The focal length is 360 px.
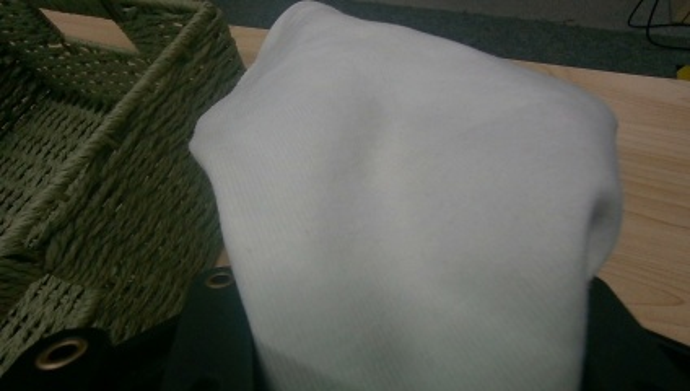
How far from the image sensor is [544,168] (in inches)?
2.42

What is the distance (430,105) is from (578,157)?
2.9 centimetres

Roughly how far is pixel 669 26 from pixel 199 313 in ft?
5.179

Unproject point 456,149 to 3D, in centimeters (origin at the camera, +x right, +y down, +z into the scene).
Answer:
(2.1, -0.9, 6.8)

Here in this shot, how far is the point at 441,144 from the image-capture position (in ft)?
0.227

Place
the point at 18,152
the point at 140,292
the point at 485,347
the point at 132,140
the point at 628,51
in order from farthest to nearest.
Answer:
the point at 628,51
the point at 18,152
the point at 140,292
the point at 132,140
the point at 485,347

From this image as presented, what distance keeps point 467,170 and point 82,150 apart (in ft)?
0.500

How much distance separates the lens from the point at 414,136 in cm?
7.2

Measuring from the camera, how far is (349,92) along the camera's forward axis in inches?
3.03

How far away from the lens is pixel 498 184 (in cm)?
6.2

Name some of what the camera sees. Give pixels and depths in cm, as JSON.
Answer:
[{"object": "cloth", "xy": [407, 212], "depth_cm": 6.4}, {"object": "basket", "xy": [96, 163], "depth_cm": 14.9}]

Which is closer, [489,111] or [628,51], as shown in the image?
[489,111]

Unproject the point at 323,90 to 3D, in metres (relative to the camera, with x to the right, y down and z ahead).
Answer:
(-0.005, -0.023, 0.077)

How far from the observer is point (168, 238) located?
0.196 metres

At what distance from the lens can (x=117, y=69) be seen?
0.279 m

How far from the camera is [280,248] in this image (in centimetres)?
6.4

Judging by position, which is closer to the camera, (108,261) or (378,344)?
(378,344)
